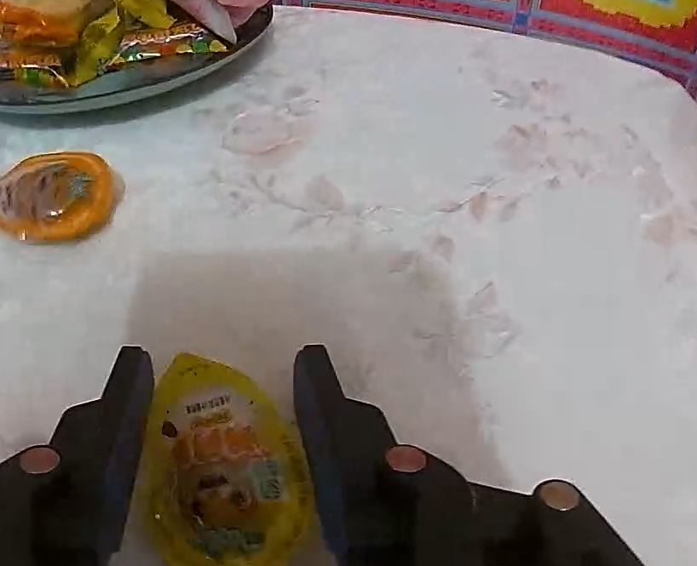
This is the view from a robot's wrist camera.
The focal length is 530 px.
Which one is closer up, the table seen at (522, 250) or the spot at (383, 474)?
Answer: the spot at (383, 474)
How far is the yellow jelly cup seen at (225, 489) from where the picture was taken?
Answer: 10.0 cm
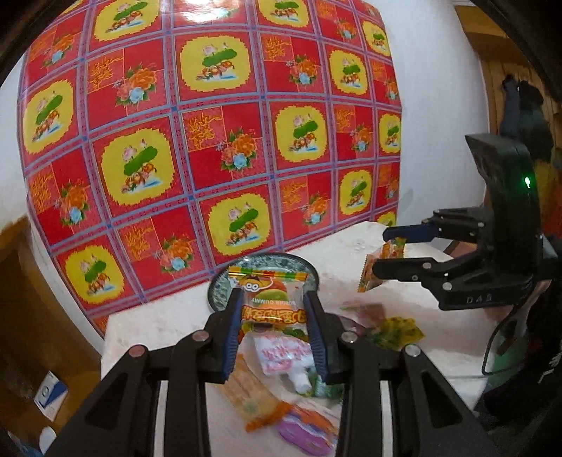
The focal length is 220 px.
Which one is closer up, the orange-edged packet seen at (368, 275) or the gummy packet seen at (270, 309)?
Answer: the gummy packet
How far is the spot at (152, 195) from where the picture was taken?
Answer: 29.1 cm
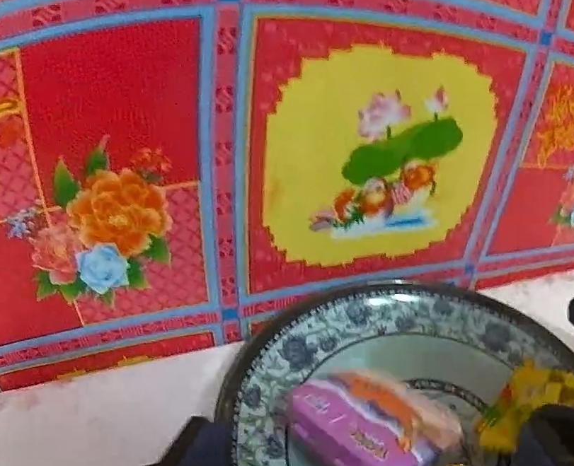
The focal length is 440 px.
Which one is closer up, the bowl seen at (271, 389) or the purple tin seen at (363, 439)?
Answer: the purple tin
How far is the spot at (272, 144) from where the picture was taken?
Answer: 17.0 cm
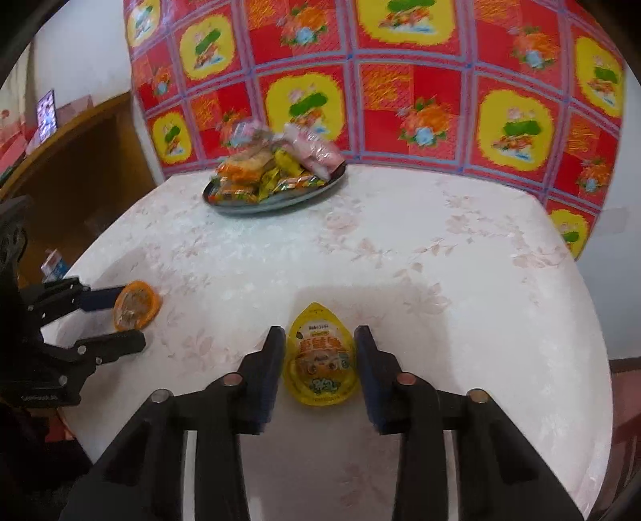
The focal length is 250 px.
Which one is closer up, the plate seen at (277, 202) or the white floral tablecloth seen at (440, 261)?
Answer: the white floral tablecloth
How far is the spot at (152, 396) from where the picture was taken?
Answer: 6.2 cm
